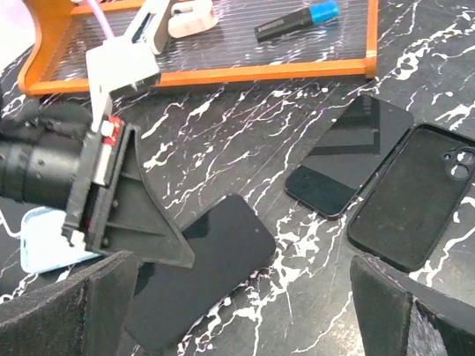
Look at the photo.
The lateral correction needed for the blue case near (49, 255) is to the left.
The sideways correction needed to align the end effector with the black phone near (345, 159) is 3.8 inches right.
Ignoring sideways offset, the blue case near (49, 255) is ahead of the fingertips along the gripper's axis by 6.3 inches.
Looking down the gripper's axis, the fingertips are behind the black phone near (345, 159) by 8.5 inches.
